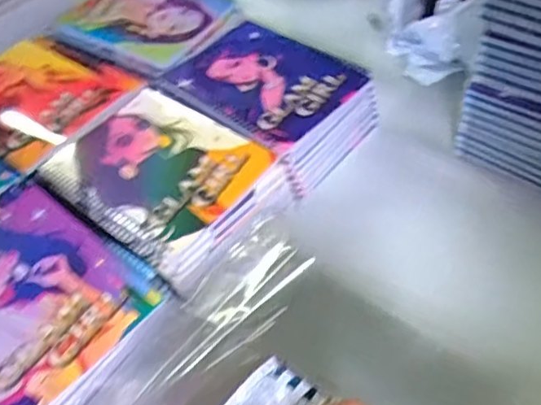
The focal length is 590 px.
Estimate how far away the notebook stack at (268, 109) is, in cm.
68.9
